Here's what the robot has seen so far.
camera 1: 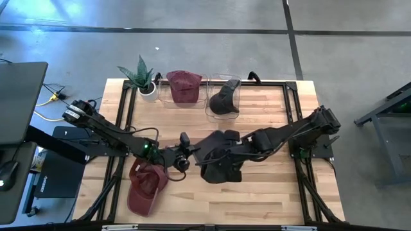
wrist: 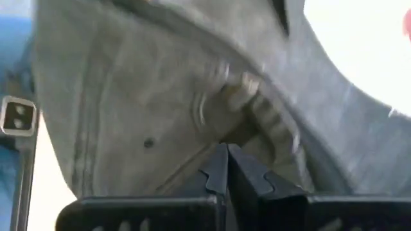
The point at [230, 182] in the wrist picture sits 4 inches from the camera.
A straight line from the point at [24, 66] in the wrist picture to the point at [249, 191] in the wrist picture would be 15 inches long.
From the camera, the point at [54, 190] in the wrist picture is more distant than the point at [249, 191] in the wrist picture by 9 inches.
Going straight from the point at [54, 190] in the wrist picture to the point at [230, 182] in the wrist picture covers 12 inches.
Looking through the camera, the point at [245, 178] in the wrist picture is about 3 inches away.
